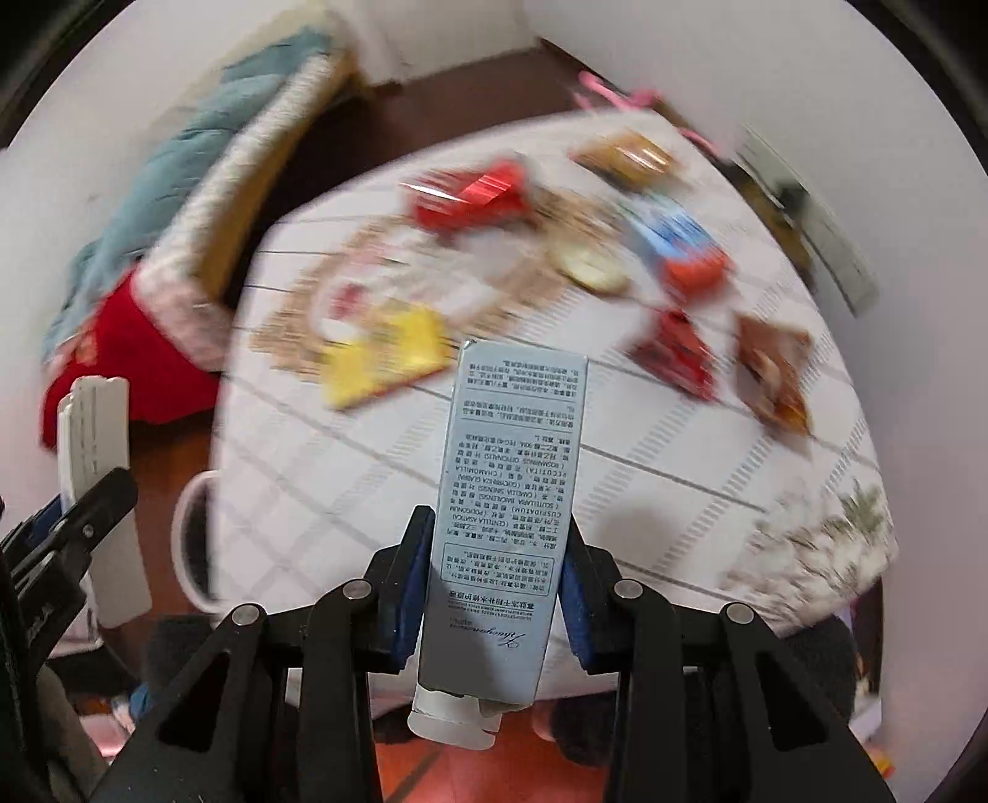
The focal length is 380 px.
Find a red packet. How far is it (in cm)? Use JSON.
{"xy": [470, 194], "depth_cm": 26.7}
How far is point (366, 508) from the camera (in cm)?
24.9
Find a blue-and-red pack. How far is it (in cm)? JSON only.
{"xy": [682, 248], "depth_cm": 22.2}
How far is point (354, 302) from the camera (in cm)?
32.3
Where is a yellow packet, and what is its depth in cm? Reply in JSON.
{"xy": [389, 356], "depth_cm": 28.2}
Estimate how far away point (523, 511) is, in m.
0.096
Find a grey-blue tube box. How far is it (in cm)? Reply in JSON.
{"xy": [511, 495], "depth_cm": 9.6}
